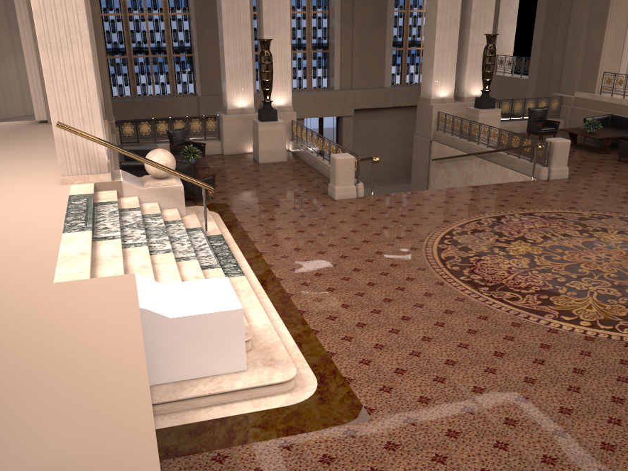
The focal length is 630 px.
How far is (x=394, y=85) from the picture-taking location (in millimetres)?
25417

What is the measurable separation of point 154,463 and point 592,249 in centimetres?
807

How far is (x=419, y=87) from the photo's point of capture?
24805 mm

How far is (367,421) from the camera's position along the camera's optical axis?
541 centimetres

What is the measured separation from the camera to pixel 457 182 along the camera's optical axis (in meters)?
16.9

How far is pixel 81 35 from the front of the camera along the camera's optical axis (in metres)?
9.09

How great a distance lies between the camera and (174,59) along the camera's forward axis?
74.4 ft

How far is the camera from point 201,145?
602 inches

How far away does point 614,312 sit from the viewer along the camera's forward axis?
750cm

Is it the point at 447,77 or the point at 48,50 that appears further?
the point at 447,77

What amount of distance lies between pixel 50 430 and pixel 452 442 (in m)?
3.16

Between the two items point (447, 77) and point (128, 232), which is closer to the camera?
point (128, 232)

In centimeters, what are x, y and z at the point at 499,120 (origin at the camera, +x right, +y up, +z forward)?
(494, 304, 1707)

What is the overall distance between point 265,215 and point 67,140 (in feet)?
11.6

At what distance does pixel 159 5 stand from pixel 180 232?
610 inches

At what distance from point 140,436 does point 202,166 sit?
9919 millimetres

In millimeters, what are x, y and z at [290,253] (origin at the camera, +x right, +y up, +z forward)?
(-354, -278, 9458)

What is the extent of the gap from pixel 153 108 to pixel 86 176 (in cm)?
1307

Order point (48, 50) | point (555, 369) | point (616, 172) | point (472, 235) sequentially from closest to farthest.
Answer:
point (555, 369) → point (48, 50) → point (472, 235) → point (616, 172)

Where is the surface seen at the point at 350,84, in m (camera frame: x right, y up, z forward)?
(1.36, 5.67, 24.23)

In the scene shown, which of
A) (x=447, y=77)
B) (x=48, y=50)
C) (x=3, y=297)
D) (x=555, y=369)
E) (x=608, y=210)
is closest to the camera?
(x=3, y=297)

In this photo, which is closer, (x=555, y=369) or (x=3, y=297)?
(x=3, y=297)

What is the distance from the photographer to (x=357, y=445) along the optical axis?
200 inches
